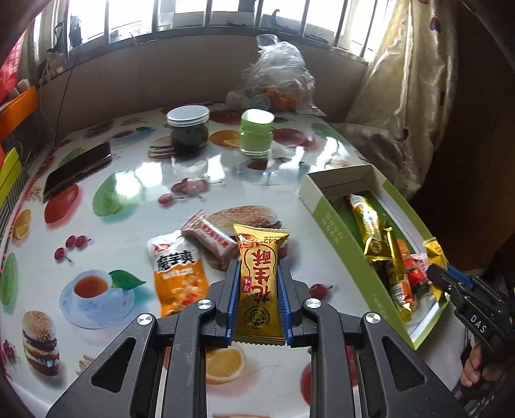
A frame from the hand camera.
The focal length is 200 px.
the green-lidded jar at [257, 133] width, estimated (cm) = 5
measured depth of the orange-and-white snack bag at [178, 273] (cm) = 17
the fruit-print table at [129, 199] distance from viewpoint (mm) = 225
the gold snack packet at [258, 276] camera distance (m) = 0.11
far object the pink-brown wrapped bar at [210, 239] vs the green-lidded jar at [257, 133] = green-lidded jar
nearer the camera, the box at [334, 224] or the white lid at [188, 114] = box
